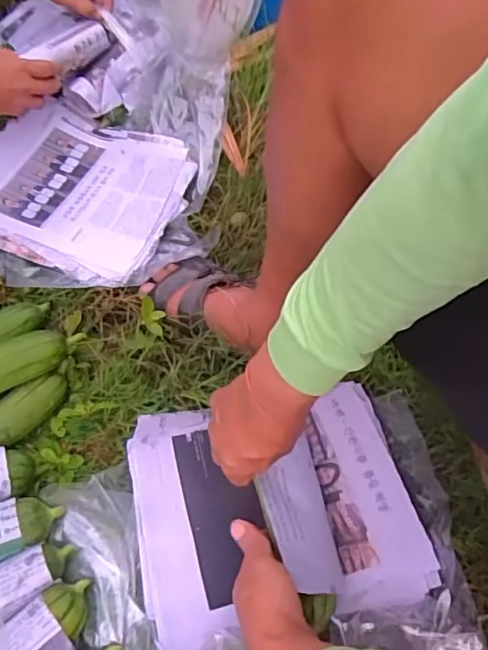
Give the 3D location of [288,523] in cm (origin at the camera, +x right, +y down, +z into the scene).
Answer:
(4.2, 18.6, 51.0)

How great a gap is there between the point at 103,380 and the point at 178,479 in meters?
0.137

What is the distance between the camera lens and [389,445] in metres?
0.587

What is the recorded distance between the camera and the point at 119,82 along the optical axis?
809 millimetres

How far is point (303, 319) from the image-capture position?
1.190 ft

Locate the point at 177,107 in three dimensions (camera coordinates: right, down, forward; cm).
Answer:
(-9.8, -31.7, 79.3)

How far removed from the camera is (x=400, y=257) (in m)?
0.293

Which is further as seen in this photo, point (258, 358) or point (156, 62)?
point (156, 62)

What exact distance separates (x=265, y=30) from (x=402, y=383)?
0.585m

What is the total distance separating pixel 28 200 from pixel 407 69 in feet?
1.962

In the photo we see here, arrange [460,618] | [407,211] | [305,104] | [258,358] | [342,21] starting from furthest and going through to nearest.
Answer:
1. [460,618]
2. [258,358]
3. [305,104]
4. [342,21]
5. [407,211]

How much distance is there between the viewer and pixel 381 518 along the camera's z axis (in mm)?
576

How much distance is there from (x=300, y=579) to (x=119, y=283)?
39.4cm

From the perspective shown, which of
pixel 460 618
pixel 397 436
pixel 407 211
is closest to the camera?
pixel 407 211

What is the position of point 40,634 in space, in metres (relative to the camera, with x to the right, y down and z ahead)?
(-0.188, 0.287, 0.494)

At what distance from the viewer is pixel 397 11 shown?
29.3 centimetres

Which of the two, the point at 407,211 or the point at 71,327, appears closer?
the point at 407,211

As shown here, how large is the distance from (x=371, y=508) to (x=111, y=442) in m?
0.289

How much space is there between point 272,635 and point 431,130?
36.1 cm

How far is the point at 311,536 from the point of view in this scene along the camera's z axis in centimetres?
51.8

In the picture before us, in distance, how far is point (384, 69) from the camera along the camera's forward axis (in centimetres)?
31.3

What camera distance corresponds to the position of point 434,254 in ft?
0.939

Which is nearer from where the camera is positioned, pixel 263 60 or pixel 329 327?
pixel 329 327
